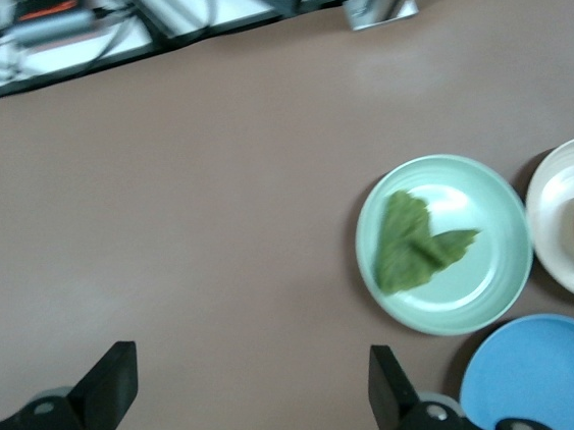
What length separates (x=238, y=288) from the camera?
439 millimetres

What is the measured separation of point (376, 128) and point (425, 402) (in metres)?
0.40

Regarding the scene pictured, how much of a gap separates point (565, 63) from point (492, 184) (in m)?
0.20

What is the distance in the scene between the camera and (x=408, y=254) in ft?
1.44

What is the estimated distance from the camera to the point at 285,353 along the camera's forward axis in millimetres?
434

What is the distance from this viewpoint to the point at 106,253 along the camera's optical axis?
43.3 cm

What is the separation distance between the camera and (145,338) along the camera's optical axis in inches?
16.71

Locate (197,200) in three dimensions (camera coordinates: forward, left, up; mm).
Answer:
(448, 102, 17)

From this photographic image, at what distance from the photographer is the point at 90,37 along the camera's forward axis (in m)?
0.46

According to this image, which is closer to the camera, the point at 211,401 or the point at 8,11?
the point at 211,401

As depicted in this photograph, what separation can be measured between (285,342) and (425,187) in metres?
0.24

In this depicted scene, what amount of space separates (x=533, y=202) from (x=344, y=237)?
0.746ft

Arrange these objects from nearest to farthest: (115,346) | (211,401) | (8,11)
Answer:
(115,346) → (211,401) → (8,11)

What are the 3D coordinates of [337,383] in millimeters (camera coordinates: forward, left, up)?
(434, -56, -185)

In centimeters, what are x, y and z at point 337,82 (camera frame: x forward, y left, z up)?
(47.8, -6.1, 16.1)

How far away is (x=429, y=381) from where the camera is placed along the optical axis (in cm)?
44.2

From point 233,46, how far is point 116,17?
0.14m

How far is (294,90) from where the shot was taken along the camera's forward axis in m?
0.47

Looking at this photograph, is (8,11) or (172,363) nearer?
(172,363)

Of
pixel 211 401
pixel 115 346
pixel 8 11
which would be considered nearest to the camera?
pixel 115 346

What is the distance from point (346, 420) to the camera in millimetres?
430

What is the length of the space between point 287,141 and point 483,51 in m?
0.28
